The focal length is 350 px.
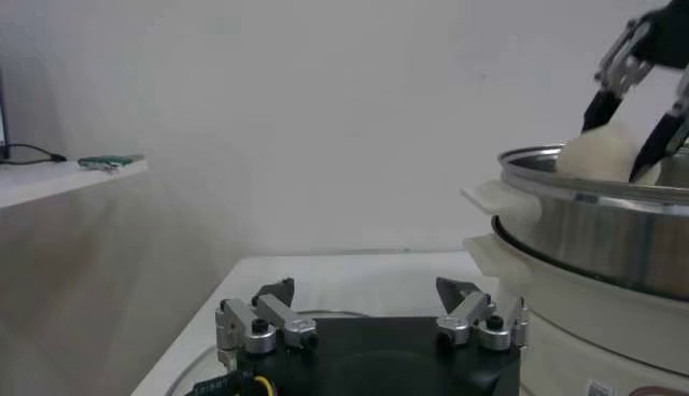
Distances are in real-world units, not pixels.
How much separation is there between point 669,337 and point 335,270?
18.34 inches

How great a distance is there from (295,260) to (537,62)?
1.835 ft

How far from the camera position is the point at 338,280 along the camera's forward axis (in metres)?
0.597

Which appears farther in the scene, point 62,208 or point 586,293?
point 62,208

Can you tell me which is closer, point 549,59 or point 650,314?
point 650,314

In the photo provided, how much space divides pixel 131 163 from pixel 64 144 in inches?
10.69

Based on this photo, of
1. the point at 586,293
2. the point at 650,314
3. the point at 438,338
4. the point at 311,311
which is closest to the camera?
the point at 438,338

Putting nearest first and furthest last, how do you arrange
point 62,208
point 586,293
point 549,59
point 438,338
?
1. point 438,338
2. point 586,293
3. point 549,59
4. point 62,208

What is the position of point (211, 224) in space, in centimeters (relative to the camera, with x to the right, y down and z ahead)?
(-27.3, 4.6, 70.7)

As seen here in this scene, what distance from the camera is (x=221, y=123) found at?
65.7cm

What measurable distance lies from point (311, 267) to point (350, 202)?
0.142m

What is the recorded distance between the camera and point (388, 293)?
1.792 ft

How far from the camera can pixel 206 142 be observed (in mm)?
667

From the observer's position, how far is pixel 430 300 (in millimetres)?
520

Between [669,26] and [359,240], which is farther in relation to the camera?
[359,240]

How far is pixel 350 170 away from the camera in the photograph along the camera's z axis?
667 millimetres

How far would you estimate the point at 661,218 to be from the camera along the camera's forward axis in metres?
0.215

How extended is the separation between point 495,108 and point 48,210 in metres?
0.898

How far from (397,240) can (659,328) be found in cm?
48.2

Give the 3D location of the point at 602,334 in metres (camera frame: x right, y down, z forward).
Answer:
(0.184, 0.096, 0.253)

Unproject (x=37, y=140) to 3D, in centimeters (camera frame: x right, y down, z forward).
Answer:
(-60.3, -11.8, 67.9)

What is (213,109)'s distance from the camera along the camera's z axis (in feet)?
2.137

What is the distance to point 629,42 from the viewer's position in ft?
0.999
